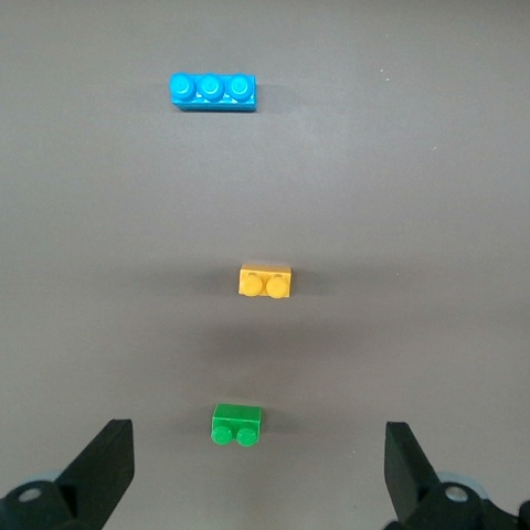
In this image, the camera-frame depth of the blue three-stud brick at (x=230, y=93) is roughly 47.8 centimeters.
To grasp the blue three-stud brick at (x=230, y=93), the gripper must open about 4.0 centimeters.
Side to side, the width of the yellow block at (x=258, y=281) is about 3.7 centimeters.
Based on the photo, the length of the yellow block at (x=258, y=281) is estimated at 6.0 centimeters.
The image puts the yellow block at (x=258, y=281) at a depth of 51.9 centimeters.
